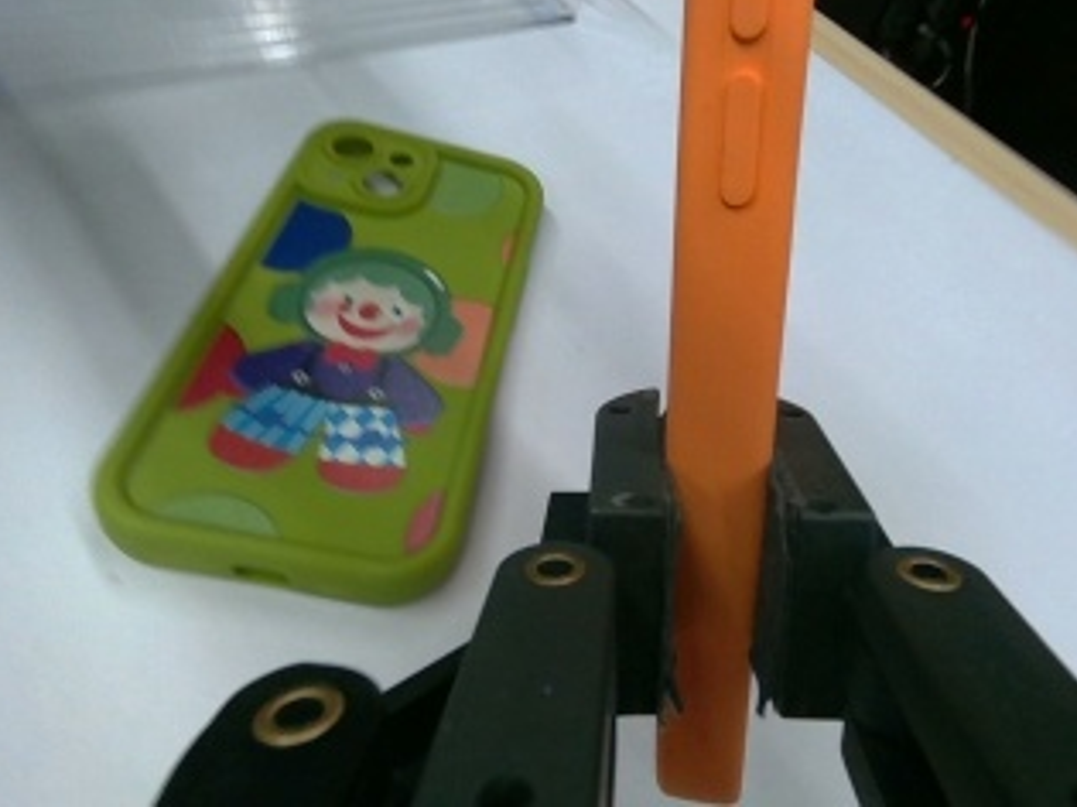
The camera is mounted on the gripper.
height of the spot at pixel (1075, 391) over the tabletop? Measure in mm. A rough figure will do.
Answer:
0
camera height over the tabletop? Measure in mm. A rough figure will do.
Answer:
162
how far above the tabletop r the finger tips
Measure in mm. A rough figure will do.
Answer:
73
